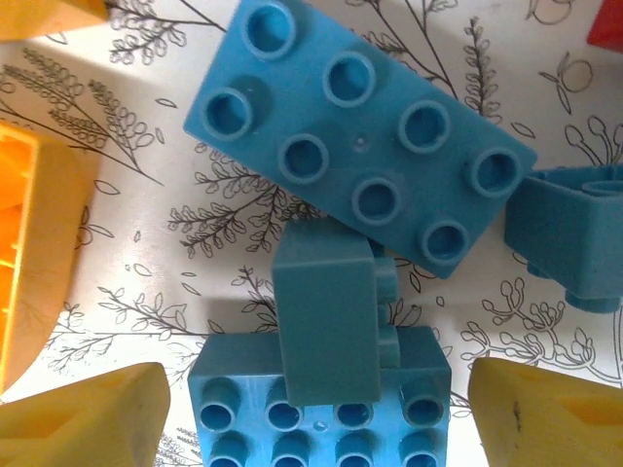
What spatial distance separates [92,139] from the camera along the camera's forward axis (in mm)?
94

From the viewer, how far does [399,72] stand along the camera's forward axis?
0.226 feet

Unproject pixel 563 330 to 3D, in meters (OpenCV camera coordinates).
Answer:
(0.070, 0.027, 0.106)

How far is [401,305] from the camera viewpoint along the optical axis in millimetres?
105

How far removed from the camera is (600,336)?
0.347 feet

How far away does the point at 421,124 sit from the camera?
0.071 m

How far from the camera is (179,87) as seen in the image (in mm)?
90

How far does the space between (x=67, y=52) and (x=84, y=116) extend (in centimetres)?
1.4

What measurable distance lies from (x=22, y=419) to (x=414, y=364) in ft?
0.261

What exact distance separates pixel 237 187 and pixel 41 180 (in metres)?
0.041

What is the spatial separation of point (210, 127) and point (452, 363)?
0.300ft

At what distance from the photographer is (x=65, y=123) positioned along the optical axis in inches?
3.65

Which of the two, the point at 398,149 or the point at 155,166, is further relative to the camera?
the point at 155,166

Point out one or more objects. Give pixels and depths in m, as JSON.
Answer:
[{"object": "small brick", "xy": [326, 321], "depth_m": 0.072}, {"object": "larger brick", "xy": [321, 413], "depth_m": 0.092}]

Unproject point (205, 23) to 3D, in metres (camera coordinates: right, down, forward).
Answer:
(-0.025, -0.047, 0.085)

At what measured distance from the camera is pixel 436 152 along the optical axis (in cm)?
7.3
